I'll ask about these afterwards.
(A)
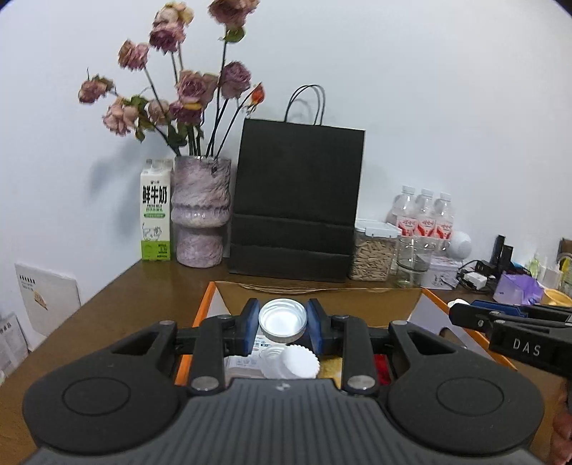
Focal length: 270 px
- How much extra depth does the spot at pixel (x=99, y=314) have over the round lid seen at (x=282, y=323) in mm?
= 202
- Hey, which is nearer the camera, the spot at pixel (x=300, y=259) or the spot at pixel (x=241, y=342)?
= spot at pixel (x=241, y=342)
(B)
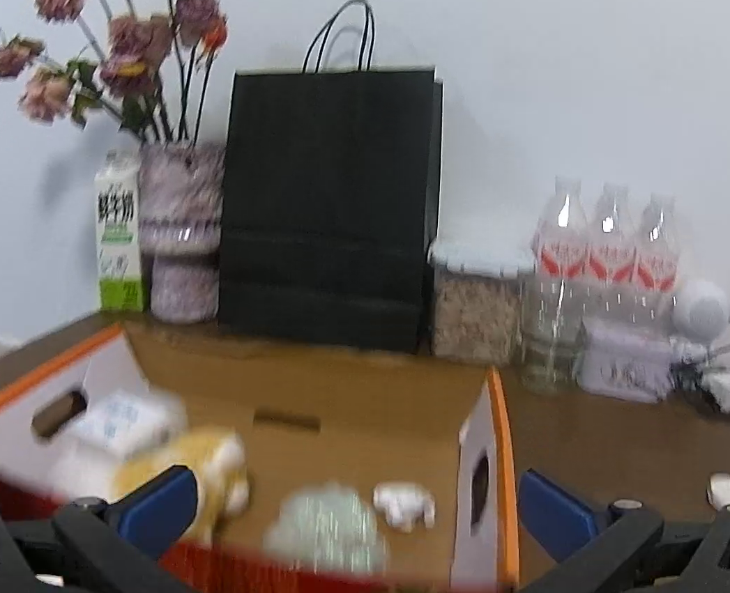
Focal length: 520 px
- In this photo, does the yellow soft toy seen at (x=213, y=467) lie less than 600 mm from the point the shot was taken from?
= Yes.
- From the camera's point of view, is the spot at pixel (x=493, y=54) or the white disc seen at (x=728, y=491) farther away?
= spot at pixel (x=493, y=54)
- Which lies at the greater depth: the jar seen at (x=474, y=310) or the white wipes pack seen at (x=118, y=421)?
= jar
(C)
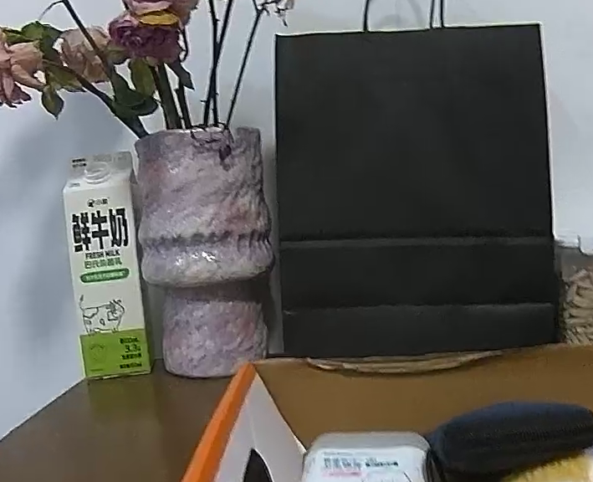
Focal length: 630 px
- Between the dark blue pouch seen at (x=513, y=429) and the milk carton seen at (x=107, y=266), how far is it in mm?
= 487
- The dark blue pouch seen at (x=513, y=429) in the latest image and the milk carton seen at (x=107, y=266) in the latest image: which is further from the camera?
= milk carton
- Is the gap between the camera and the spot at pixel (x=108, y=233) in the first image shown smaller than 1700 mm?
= Yes.
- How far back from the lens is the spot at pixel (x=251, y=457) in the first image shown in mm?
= 36
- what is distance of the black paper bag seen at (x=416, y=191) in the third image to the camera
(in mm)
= 575
